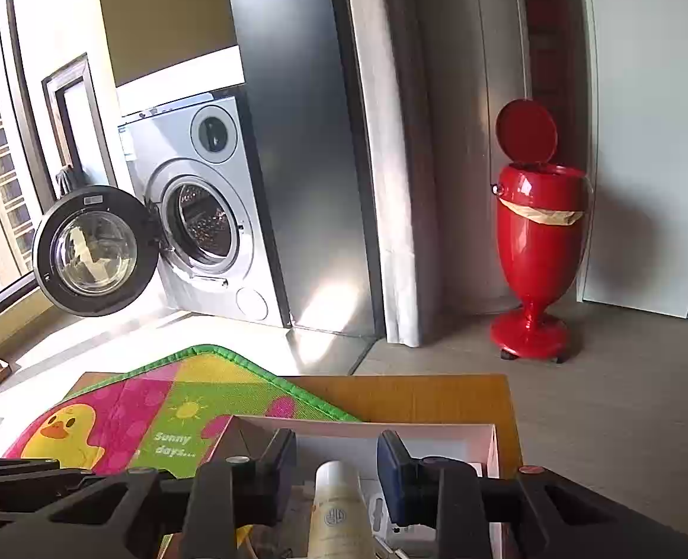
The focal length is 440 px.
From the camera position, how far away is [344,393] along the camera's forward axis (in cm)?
43.9

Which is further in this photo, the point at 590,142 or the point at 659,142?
the point at 590,142

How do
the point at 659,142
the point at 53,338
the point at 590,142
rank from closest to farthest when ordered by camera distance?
the point at 659,142 < the point at 590,142 < the point at 53,338

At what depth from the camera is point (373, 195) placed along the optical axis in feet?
3.880

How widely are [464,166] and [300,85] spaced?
52.8 centimetres

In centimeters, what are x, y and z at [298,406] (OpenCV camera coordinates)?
(-4.4, 12.2, 41.2)

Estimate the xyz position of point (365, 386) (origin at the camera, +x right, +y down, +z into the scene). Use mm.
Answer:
(23, 110, 443)

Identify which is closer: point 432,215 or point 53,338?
point 432,215

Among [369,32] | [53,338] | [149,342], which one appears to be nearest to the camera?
[369,32]

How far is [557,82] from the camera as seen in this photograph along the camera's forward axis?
1343mm

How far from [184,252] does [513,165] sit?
118.4cm

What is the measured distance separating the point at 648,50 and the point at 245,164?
1.305m

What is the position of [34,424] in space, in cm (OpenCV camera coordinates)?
(-39.2, 17.0, 43.4)

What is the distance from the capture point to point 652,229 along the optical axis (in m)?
1.217

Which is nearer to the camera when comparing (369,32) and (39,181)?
(369,32)

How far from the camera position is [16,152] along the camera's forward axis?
1.772 metres

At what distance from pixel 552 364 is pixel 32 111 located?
251.0 centimetres

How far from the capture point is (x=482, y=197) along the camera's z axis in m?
1.274

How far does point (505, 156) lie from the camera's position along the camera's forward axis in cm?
118.4

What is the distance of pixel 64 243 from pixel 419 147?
1282 millimetres

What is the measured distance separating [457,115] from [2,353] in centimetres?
215.0

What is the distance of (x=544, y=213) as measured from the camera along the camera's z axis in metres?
0.977

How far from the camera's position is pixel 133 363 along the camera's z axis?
1494 mm
